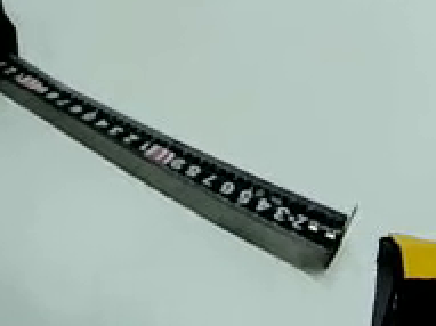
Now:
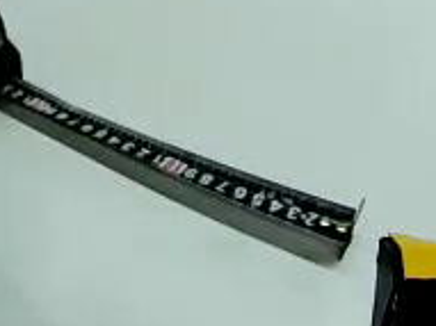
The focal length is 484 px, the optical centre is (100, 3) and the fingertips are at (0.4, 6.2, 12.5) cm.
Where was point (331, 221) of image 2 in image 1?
[320, 226]
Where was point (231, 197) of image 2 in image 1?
[218, 192]
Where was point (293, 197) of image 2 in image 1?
[282, 197]
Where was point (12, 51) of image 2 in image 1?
[8, 26]
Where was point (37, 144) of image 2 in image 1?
[27, 123]
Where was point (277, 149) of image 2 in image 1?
[272, 145]
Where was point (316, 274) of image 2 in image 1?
[300, 280]
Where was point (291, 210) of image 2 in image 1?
[279, 211]
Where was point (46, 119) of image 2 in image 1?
[37, 98]
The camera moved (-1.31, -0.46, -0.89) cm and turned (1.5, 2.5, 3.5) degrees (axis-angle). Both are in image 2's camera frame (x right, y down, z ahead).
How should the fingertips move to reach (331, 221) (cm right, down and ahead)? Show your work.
In image 1: (320, 226)
Lens distortion: too large to triangulate
Depth by eye ≈ 19.7 cm
Right of the camera ≈ 11.1 cm
Down from the camera ≈ 10.5 cm
From the fingertips = (right, down, depth) - fingertips = (11.1, 10.5, 19.7) - (0.4, 6.2, 12.5) = (10.7, 4.3, 7.2) cm
Between the fingers? no
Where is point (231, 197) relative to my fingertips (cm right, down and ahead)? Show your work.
In image 1: (218, 192)
Lens distortion: too large to triangulate
Depth by eye ≈ 22.4 cm
Right of the camera ≈ 6.6 cm
Down from the camera ≈ 9.8 cm
From the fingertips = (right, down, depth) - fingertips = (6.6, 9.8, 22.4) - (0.4, 6.2, 12.5) = (6.2, 3.6, 9.9) cm
Between the fingers? no
